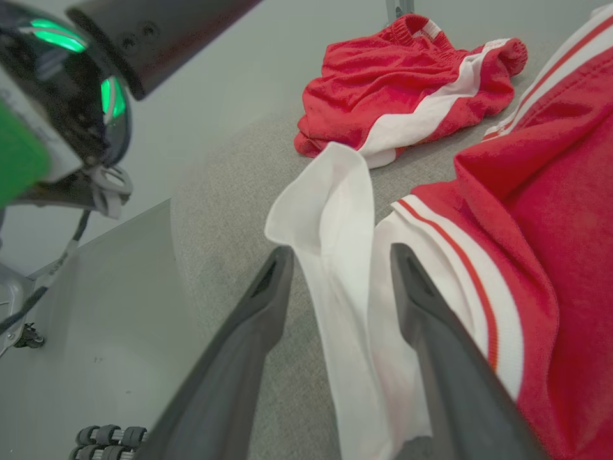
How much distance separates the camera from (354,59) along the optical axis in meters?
0.312

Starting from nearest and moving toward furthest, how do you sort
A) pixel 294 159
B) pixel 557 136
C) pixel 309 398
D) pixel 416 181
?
pixel 557 136 → pixel 309 398 → pixel 416 181 → pixel 294 159

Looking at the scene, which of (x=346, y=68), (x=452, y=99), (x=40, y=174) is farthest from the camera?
(x=346, y=68)

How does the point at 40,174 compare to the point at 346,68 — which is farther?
the point at 346,68

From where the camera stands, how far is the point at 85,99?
3.34 inches

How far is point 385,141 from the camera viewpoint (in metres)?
0.225

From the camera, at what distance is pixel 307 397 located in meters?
0.158

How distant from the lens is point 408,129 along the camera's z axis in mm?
223

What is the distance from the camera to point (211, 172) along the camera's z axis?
32.1 centimetres

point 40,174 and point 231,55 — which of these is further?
point 231,55

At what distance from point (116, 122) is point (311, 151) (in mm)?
201

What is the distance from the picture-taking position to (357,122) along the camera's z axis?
0.774 feet

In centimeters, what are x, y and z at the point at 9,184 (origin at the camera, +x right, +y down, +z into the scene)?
(-6.9, -1.1, 7.6)

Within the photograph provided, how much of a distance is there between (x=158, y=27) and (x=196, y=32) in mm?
11

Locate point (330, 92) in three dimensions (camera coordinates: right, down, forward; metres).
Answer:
(0.023, -0.129, 0.295)

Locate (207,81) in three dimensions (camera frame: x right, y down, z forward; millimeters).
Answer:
(-206, -310, 669)

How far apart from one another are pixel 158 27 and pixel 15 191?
0.183 ft

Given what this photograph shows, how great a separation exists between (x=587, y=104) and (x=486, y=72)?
0.157 metres

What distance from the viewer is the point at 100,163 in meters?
0.091

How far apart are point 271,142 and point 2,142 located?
258 mm

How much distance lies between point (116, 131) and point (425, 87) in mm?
249

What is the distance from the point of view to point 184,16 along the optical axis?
91mm
